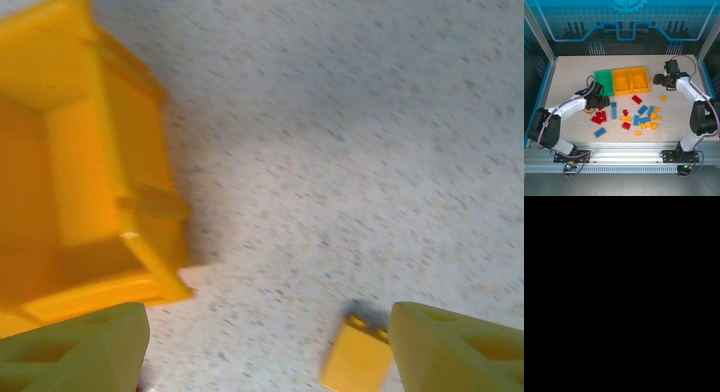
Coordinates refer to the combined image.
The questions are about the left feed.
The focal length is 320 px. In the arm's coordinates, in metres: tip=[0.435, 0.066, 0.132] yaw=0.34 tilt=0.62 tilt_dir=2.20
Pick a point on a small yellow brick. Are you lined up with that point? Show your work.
Small yellow brick: pixel (358, 362)
Going straight down, the gripper lands at: (304, 275)
Gap right in the image ≈ 0.030 m
Gap up in the image ≈ -0.048 m
Image right, in the arm's axes = (cos(yaw), sin(yaw)) = (cos(0.34), sin(0.34)) = (0.943, 0.333)
Image up, in the arm's axes = (-sin(yaw), cos(yaw)) = (-0.333, 0.943)
Move = gap right · image right + gap up · image up = 0.030 · (0.943, 0.333) + (-0.048) · (-0.333, 0.943) = (0.044, -0.035) m
New position = tip + move = (0.435, 0.066) + (0.044, -0.035) = (0.479, 0.031) m
Length of the move = √(0.044² + (-0.035)²) = 0.056 m
Lined up (within 0.02 m)? 0.056 ≥ 0.02, so no
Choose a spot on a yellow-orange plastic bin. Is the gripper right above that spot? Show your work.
Yellow-orange plastic bin: pixel (74, 188)
Going straight down, the gripper lands at: (304, 275)
Gap right in the image ≈ -0.173 m
Gap up in the image ≈ 0.065 m
Image right, in the arm's axes = (cos(yaw), sin(yaw)) = (cos(0.34), sin(0.34)) = (0.943, 0.333)
Image up, in the arm's axes = (-sin(yaw), cos(yaw)) = (-0.333, 0.943)
Move = gap right · image right + gap up · image up = -0.173 · (0.943, 0.333) + 0.065 · (-0.333, 0.943) = (-0.185, 0.004) m
New position = tip + move = (0.435, 0.066) + (-0.185, 0.004) = (0.250, 0.070) m
Length of the move = √((-0.185)² + 0.004²) = 0.185 m
Lined up (within 0.02 m)? 0.185 ≥ 0.02, so no
